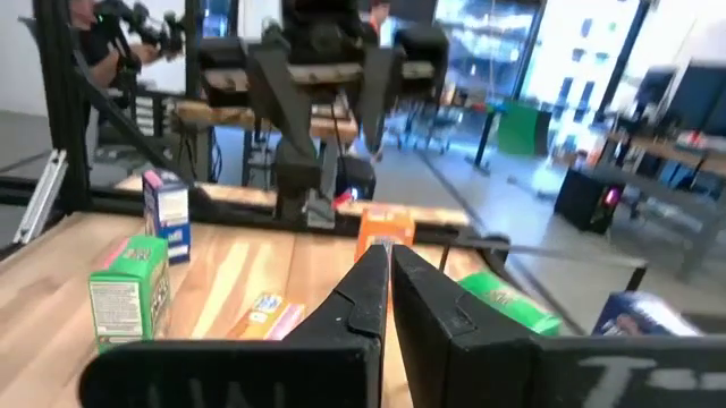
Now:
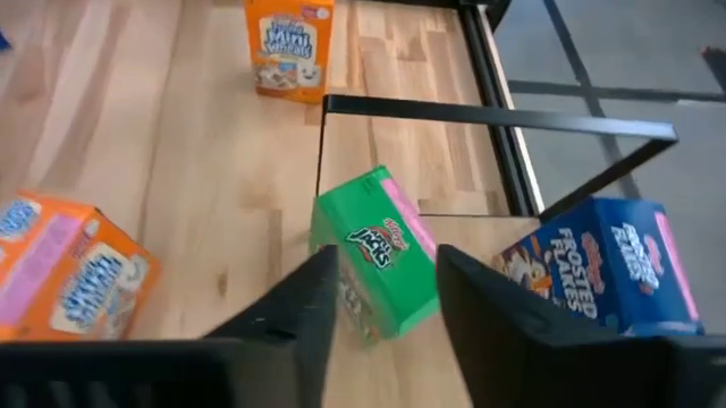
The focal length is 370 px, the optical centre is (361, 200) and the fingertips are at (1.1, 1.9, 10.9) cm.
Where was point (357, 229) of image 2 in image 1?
[488, 291]
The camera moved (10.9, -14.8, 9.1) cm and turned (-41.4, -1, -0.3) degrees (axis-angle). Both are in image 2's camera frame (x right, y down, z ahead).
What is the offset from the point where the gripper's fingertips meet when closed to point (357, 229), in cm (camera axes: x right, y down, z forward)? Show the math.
Match in image 1: (488, 291)
Lens distortion: small
With the camera's turn undone = (488, 291) rotated by (41.4, 1, 0.3) degrees = (508, 7)
Disparity in y = 7 - 229 = -222 px
Pixels from centre = 7 - 200 = -193 px
Depth = (focal length * move down - pixels from centre * move ahead) / disparity = (370 * (-14.8) - (-193) * 9.1) / (-222) = (-5476 - (-1756.3)) / (-222) = -3719.7 / (-222) = 16.8 cm
Right of the camera = (x - centre x) * depth / focal length = (357 - 361) * 16.8 / 370 = -0.2 cm
Down from the camera = (y - centre y) * depth / focal length = (229 - 200) * 16.8 / 370 = 1.3 cm
From the fingertips = (right, down, depth) - fingertips = (-0.2, 1.3, 16.8) - (1.1, 1.9, 10.9) = (-1.3, -0.6, 5.9) cm
Would closing now pinch that exact spot? no
